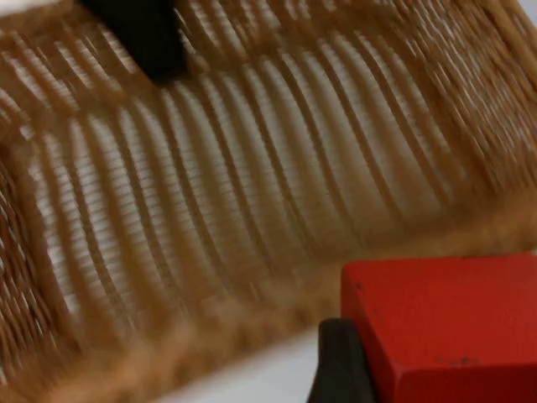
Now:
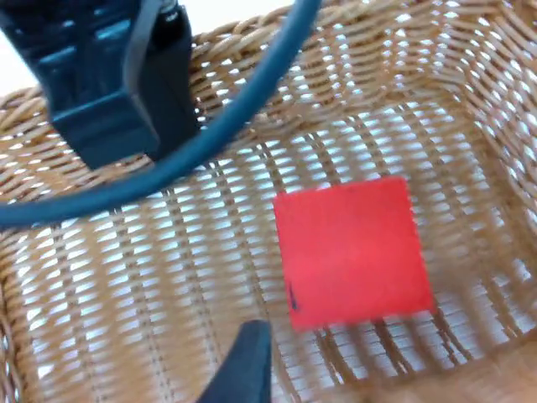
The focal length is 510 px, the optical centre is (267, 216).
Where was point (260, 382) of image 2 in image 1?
on the gripper
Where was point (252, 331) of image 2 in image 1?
on the gripper
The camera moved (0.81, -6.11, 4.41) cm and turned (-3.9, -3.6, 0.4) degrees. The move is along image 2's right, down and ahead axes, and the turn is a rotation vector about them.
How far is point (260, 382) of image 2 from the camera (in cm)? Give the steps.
Match in image 1: it moves with the camera, so can't triangulate
Estimated depth ≈ 8.6 cm
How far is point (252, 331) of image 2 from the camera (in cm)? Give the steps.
Match in image 1: it moves with the camera, so can't triangulate
Estimated depth ≈ 10.8 cm
